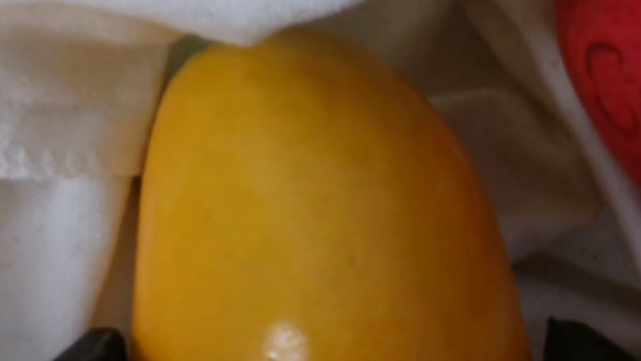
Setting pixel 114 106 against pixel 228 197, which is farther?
pixel 114 106

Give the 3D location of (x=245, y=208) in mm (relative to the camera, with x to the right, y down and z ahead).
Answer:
(-10, 4, 95)

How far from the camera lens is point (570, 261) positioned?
0.148 m

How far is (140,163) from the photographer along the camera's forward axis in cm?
12.2

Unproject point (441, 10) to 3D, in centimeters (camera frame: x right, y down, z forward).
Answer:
(2.2, -3.1, 13.3)

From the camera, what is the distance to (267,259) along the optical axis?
91mm

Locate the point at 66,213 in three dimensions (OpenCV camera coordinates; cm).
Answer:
(-4.1, 0.5, 11.6)

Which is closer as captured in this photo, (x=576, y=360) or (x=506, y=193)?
(x=576, y=360)

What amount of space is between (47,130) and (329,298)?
55 millimetres

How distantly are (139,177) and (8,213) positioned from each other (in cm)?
2.2

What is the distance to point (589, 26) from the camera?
105 mm

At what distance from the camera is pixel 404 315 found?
8.9 cm

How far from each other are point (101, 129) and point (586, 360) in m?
0.083

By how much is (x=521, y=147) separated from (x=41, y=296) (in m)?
0.091

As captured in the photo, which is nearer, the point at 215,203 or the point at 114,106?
the point at 215,203

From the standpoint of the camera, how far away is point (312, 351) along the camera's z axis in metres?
0.086

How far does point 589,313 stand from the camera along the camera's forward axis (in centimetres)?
14.6

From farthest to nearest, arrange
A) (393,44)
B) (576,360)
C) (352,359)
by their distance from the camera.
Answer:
1. (393,44)
2. (576,360)
3. (352,359)

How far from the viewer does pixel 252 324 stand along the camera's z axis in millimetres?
89

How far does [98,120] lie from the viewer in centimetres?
11.6

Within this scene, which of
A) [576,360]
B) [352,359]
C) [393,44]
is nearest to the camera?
[352,359]
